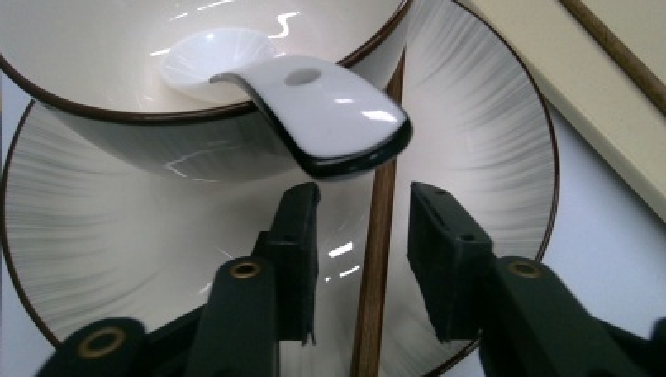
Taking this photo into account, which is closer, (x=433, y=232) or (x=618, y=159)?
(x=433, y=232)

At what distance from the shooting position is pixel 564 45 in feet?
0.580

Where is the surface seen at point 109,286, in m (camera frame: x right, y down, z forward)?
(-0.073, 0.032, 0.116)

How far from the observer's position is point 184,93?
12.7 cm

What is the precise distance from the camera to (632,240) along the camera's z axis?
13.3 centimetres

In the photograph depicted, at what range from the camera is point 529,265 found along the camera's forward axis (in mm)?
68

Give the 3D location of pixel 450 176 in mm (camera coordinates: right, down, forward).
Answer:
(45, -5, 139)

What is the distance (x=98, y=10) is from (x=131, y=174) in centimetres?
5.9

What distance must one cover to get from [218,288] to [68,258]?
8.3cm

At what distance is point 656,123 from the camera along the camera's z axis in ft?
0.507

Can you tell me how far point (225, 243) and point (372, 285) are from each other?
6.0 centimetres

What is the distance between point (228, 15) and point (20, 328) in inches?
5.25

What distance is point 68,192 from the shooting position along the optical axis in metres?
0.127

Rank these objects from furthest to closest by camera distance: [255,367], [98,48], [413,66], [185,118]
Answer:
[413,66] → [98,48] → [185,118] → [255,367]

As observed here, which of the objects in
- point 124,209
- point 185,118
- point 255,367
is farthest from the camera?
point 124,209

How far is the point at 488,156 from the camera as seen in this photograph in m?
0.136

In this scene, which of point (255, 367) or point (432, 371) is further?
point (432, 371)

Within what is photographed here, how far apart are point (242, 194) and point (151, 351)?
84 millimetres

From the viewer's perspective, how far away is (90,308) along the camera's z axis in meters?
0.107

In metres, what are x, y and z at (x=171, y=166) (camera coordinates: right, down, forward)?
(-0.041, -0.006, 0.090)

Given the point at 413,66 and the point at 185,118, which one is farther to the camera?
the point at 413,66

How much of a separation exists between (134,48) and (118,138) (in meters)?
0.062

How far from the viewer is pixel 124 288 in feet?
0.384
